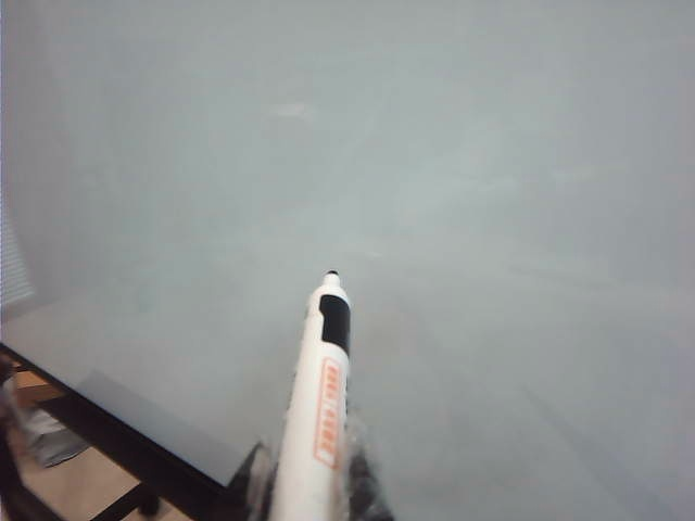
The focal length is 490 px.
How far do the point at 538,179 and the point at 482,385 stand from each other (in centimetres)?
10.8

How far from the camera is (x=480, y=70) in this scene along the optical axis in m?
0.207

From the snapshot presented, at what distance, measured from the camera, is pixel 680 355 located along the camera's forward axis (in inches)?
7.57

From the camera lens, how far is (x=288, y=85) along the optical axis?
27.2cm

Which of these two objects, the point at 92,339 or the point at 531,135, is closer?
the point at 531,135

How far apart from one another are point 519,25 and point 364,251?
13.0 cm

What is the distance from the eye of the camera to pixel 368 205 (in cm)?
26.1

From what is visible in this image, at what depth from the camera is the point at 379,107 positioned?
0.241 metres

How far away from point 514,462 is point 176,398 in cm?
31.2

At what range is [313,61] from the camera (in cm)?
25.9

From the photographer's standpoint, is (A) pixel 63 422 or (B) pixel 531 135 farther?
(A) pixel 63 422

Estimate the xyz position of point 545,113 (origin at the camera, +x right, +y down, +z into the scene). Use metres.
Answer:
(0.076, -0.058, 0.196)

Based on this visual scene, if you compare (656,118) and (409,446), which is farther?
(409,446)

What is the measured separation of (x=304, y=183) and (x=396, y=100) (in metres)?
0.076

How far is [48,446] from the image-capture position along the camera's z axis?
4.506ft

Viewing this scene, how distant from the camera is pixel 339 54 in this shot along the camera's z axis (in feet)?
0.815

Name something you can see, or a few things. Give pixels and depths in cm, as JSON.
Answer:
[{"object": "pen", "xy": [319, 402], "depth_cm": 11.5}]

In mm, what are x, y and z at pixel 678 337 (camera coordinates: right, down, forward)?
(125, 30, 191)
